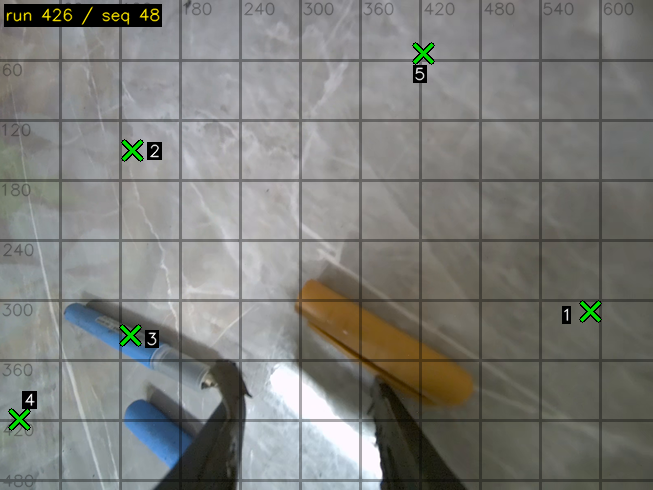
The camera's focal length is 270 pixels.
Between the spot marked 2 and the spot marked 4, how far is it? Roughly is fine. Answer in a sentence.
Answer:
The 3D distance between the spot marked 4 and the spot marked 2 comes to 22 centimetres.
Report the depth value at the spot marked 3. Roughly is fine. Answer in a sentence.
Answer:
The distance between the lens and the spot marked 3 is 14 centimetres.
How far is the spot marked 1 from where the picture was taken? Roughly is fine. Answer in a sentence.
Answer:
Measured from the camera, the spot marked 1 is 8 centimetres away.
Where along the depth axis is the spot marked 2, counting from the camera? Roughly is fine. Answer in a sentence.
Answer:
Judging by eye, the spot marked 2 is 14 centimetres from the camera.
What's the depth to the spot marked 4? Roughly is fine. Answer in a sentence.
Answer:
The distance between the lens and the spot marked 4 is 19 centimetres.
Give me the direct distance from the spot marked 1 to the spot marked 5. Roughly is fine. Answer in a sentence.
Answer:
The spot marked 1 and the spot marked 5 are 9 centimetres apart.
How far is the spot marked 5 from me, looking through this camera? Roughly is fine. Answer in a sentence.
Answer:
Relative to the camera, the spot marked 5 sits at a depth of 9 centimetres.
